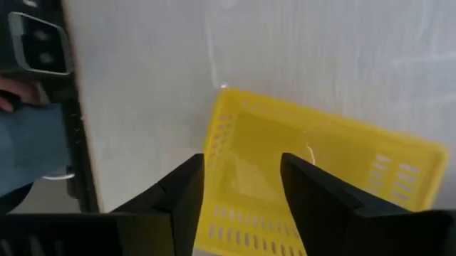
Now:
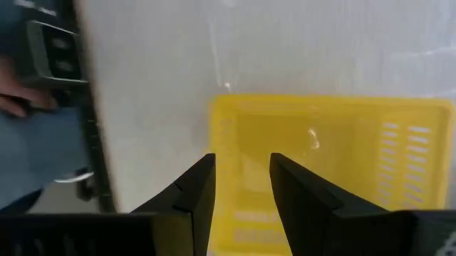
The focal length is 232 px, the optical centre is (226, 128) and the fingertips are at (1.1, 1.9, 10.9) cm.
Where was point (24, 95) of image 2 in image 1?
[10, 88]
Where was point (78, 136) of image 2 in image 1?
[61, 131]
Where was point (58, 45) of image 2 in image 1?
[41, 37]
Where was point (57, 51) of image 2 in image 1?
[41, 44]
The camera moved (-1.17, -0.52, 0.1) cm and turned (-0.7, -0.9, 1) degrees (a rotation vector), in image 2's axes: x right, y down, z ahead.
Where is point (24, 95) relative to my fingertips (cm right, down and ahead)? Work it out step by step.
In image 1: (10, 88)
Lens distortion: small
Without the rotation = (10, 88) rotated by (0.7, 0.9, -1) degrees = (16, 89)
Disparity in x = 16 - 24 = -8 px, too small to triangulate
Depth ≈ 18.6 cm
Right of the camera ≈ -16.4 cm
Down from the camera ≈ -2.6 cm
Offset = (right, down, depth) - fingertips = (-16.4, -2.6, 18.6) - (1.1, 1.9, 10.9) = (-17.5, -4.5, 7.7) cm
Between the fingers? no
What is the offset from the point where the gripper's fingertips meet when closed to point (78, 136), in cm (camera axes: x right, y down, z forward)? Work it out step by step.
In image 1: (61, 131)
Lens distortion: small
Without the rotation = (61, 131) rotated by (0.7, 0.9, -1) degrees = (67, 131)
Disparity in x = 67 - 78 = -11 px
Pixels from centre = 67 - 226 = -159 px
Depth = (focal length * move right - pixels from centre * move ahead) / disparity = (232 * (-1.17) - (-159) * 0.1) / (-11) = (-271.44 - (-15.9)) / (-11) = -255.54 / (-11) = 23.2 cm
Right of the camera ≈ -15.0 cm
Down from the camera ≈ 0.8 cm
Offset = (right, down, depth) - fingertips = (-15.0, 0.8, 23.2) - (1.1, 1.9, 10.9) = (-16.1, -1.1, 12.3) cm
Between the fingers? no
